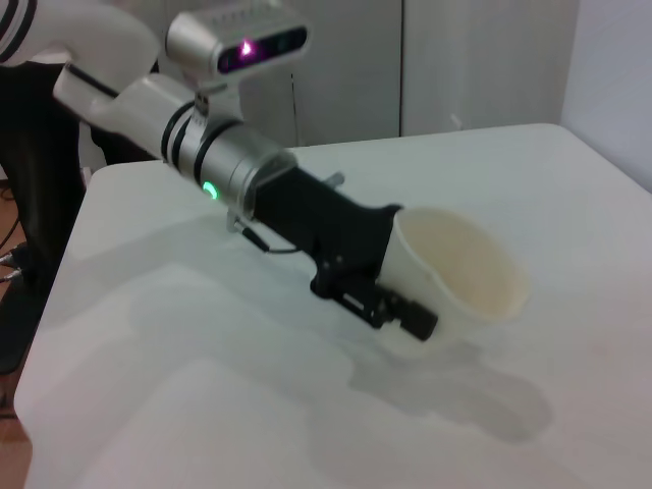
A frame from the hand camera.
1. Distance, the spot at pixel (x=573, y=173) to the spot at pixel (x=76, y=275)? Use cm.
53.9 cm
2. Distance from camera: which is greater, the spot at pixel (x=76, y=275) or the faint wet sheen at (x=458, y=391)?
the spot at pixel (x=76, y=275)
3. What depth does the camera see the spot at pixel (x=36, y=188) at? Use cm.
129.9 cm
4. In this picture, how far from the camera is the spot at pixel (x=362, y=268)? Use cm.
37.0 cm
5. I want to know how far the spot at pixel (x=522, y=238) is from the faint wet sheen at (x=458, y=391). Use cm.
21.8 cm
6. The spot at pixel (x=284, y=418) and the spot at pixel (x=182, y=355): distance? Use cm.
10.2 cm
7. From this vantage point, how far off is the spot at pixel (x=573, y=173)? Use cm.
71.2 cm
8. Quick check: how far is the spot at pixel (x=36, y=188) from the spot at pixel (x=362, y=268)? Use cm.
113.4 cm
